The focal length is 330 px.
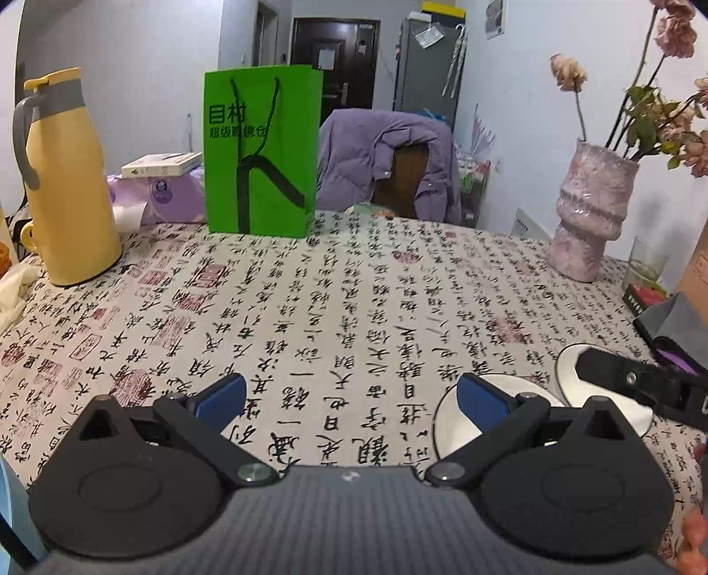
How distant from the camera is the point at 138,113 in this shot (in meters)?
2.159

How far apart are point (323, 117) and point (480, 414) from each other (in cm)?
488.8

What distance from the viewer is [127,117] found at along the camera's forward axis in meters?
2.164

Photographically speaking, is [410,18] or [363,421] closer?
[363,421]

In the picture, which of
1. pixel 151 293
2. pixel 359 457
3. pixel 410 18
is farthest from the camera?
pixel 410 18

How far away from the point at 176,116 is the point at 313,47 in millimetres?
2638

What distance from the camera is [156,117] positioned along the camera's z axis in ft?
7.217

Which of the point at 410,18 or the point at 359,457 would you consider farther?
the point at 410,18

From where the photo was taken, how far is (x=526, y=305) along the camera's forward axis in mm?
418

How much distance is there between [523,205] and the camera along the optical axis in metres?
1.412

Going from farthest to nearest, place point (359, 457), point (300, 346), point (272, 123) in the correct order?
point (272, 123)
point (300, 346)
point (359, 457)

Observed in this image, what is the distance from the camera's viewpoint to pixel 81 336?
0.941ft

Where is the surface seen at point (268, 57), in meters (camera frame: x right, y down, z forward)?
(-1.025, -2.911, 3.203)

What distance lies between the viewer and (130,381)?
0.835 ft

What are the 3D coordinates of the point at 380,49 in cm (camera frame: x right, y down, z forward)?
(39.0, -340.6, 367.4)

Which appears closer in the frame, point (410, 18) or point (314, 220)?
point (314, 220)

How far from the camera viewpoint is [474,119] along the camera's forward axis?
211.5 centimetres

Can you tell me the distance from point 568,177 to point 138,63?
322.1cm

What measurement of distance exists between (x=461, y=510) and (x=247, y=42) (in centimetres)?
360.3

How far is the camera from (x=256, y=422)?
9.69 inches

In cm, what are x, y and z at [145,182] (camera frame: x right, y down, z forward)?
(-37.7, -20.4, 49.4)

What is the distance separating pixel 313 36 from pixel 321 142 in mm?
4009

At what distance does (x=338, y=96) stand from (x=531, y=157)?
12.052 ft
